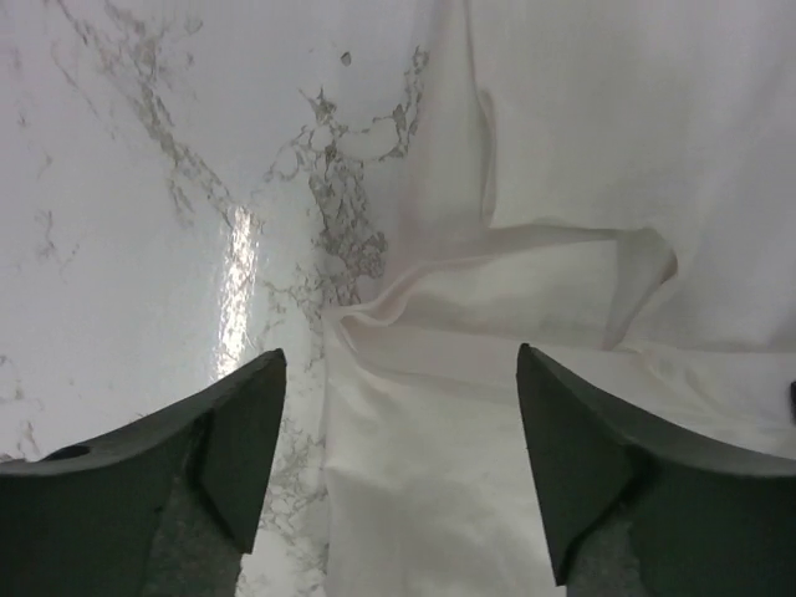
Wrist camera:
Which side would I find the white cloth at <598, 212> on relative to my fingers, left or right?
It's right for the white cloth at <598, 212>.

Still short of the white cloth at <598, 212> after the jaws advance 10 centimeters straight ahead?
no

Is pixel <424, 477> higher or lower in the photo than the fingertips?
Pixel <424, 477> is lower in the photo.

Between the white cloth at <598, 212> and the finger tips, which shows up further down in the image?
In the image, the finger tips appear further down.

